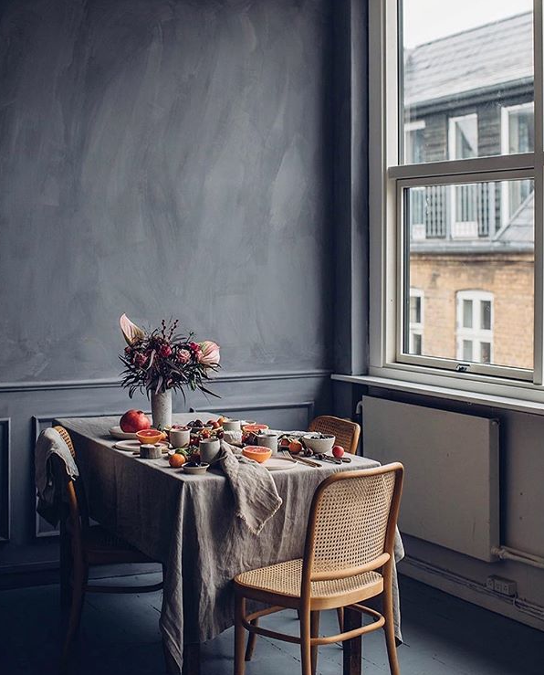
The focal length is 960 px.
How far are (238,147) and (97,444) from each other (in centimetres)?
191

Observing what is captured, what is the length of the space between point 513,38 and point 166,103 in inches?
68.8

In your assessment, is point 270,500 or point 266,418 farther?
point 266,418

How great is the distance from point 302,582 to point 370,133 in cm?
289

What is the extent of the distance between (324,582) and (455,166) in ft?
7.52

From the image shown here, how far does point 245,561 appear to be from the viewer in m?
3.32

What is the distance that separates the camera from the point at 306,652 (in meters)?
3.05

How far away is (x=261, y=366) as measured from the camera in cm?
519

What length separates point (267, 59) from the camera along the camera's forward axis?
513 centimetres

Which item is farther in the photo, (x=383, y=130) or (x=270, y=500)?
(x=383, y=130)

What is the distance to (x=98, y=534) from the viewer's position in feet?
12.8

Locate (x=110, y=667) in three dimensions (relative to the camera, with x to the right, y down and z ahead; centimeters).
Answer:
(-62, 127, 371)

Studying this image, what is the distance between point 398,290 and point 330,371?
0.60m

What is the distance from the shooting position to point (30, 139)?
4700 mm

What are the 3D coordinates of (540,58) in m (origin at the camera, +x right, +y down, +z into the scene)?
(1.18, -1.22, 4.19)

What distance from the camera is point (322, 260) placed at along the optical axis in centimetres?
531

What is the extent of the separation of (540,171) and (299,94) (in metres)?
1.55

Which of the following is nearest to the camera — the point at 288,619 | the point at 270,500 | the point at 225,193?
the point at 270,500

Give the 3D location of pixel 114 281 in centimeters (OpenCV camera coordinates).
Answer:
(-80, -28, 488)

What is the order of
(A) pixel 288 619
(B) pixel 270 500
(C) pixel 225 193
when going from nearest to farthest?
(B) pixel 270 500
(A) pixel 288 619
(C) pixel 225 193

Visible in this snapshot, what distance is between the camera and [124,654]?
12.6 feet

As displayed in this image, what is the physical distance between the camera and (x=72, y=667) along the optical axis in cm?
370
